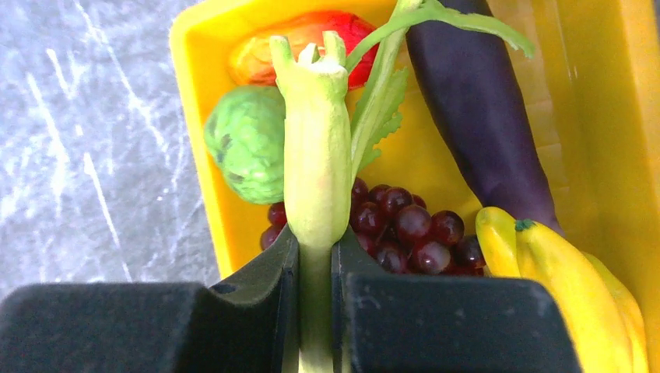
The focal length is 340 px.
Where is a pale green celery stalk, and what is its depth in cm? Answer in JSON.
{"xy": [312, 78], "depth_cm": 9.8}
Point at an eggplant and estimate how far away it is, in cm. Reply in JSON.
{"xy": [461, 61], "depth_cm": 18.2}
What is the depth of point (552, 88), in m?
0.206
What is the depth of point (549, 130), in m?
0.208
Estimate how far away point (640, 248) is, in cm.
16.5
